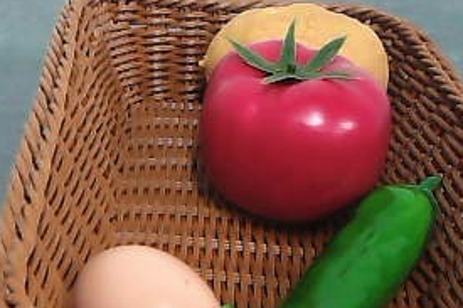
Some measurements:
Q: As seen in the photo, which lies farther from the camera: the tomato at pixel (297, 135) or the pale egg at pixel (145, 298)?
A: The tomato is further away.
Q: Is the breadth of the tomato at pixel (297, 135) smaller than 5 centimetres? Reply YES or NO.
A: NO
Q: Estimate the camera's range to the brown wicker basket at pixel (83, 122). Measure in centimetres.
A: I'd estimate 33.9 centimetres.
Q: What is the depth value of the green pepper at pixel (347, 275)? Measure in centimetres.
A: The green pepper at pixel (347, 275) sits about 27.6 centimetres away.
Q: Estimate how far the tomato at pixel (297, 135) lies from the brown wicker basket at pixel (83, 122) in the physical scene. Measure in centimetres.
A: Best guess: 9.4 centimetres.
